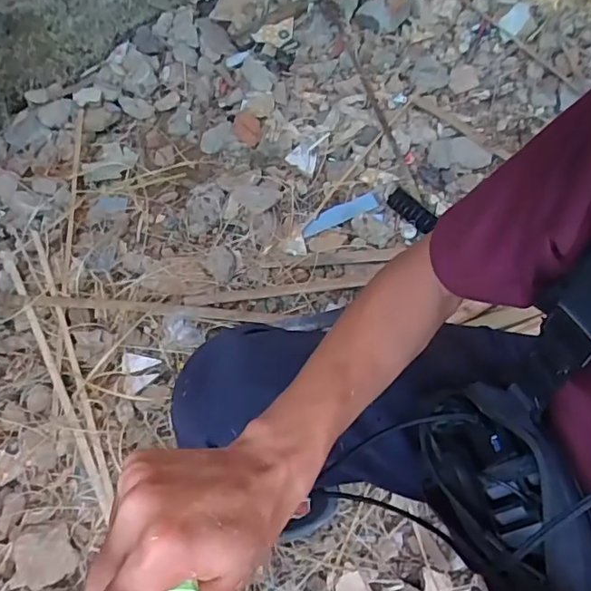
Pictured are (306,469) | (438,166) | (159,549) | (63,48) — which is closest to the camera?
(159,549)

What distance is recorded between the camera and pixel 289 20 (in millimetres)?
1593

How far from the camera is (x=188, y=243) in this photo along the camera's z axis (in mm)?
1255

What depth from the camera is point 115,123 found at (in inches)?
58.11

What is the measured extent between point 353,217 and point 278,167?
0.236 meters

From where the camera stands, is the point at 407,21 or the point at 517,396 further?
the point at 407,21

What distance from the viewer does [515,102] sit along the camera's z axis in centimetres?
138.6

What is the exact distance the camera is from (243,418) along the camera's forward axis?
47.2 cm

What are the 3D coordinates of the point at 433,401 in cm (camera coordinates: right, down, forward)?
(12.5, 9.5, 49.7)

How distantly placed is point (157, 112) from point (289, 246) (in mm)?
591

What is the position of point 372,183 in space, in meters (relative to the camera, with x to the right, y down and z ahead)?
(0.182, -0.266, 1.292)

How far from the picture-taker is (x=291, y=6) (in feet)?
5.373

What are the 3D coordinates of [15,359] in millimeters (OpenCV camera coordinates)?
(-556, 126, 1122)

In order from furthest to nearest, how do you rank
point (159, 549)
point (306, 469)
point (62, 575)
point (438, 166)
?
point (438, 166) → point (62, 575) → point (306, 469) → point (159, 549)

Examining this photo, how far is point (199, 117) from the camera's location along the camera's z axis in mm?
1462

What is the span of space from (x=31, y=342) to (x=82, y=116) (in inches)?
25.43

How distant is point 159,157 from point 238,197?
0.277m

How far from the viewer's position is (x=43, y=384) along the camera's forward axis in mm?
1088

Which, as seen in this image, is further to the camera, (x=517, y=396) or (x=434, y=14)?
(x=434, y=14)

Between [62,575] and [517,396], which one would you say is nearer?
[517,396]

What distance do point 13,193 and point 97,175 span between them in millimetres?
201

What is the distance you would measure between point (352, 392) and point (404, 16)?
149.4cm

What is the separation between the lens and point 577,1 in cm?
157.7
